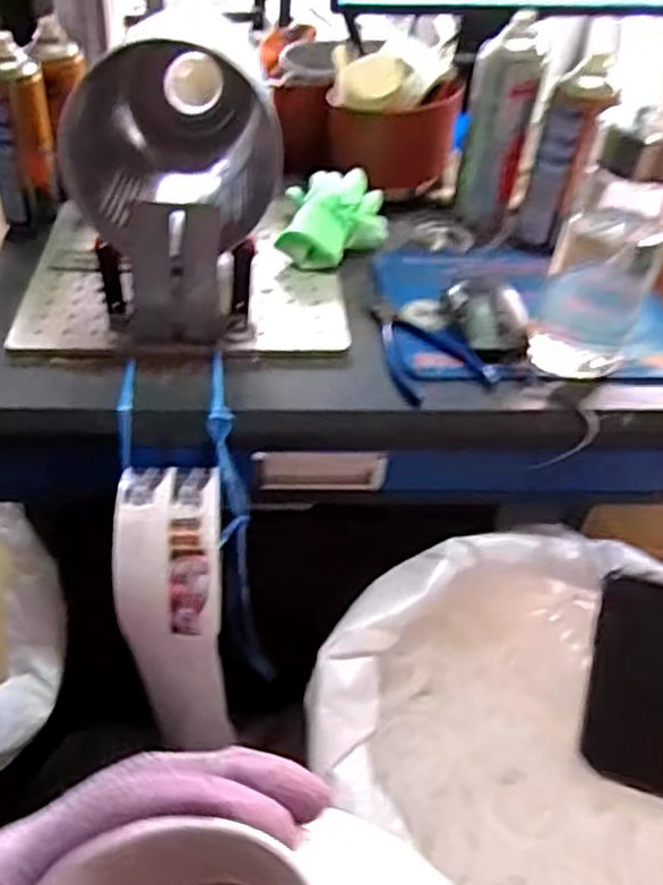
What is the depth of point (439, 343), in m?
0.622
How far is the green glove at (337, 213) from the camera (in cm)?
73.8
